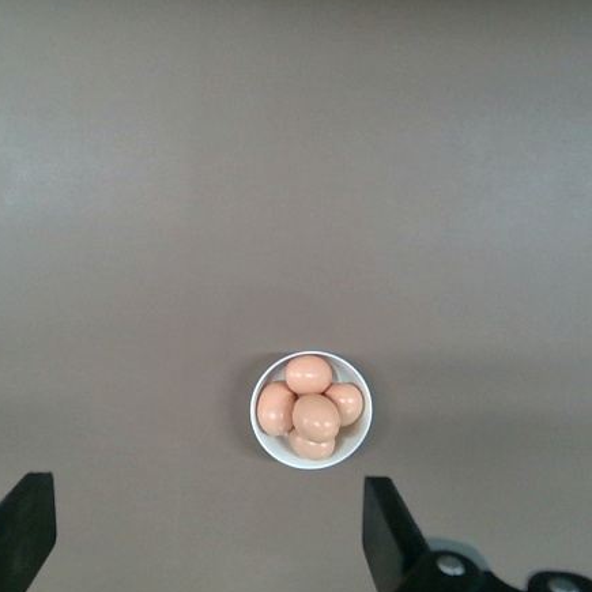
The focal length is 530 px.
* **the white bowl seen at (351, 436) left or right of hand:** right
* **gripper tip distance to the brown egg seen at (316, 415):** 14 inches
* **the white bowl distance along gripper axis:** 14 inches
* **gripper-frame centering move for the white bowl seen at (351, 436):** right: 5 inches, down: 5 inches
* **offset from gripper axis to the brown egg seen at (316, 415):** right: 3 inches, down: 4 inches
